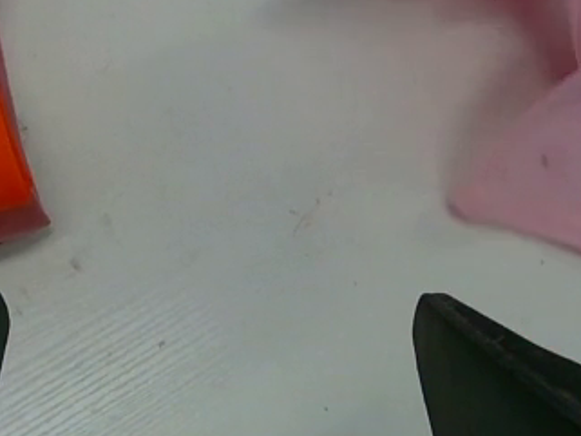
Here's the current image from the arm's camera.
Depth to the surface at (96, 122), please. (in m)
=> Approx. 0.401 metres.
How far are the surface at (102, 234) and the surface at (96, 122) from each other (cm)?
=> Approx. 6.8 centimetres.
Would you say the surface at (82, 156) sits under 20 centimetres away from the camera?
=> Nope.
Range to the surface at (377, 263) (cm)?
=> Approx. 40.9 centimetres.
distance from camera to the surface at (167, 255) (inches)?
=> Approx. 15.1 inches.
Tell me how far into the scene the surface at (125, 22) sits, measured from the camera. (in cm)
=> Approx. 42.7 centimetres.
